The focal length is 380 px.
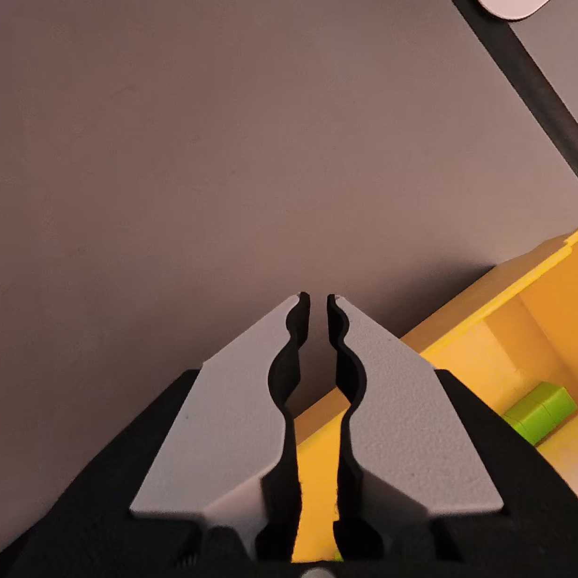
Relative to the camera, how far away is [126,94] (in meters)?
0.270

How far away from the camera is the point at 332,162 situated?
0.881ft

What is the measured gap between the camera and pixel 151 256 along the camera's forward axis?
26.4cm

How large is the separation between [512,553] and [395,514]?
19 mm

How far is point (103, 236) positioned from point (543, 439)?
329 millimetres

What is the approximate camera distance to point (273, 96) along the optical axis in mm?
271

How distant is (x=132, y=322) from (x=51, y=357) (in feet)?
0.184

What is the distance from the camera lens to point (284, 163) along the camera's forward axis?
10.56 inches

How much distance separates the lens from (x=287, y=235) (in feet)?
0.871

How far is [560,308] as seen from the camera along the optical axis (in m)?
0.231

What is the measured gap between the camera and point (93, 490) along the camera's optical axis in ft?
0.221

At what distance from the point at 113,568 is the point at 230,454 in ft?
0.081

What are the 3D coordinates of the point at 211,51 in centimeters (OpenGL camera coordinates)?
(-4.8, 15.3, -27.2)

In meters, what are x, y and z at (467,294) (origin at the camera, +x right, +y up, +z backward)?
(0.116, -0.005, -0.234)

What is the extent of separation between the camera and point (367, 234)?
10.46 inches

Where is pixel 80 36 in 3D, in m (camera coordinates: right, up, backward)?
(-0.128, 0.156, -0.272)

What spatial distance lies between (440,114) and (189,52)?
173mm

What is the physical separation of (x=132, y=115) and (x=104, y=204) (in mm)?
60
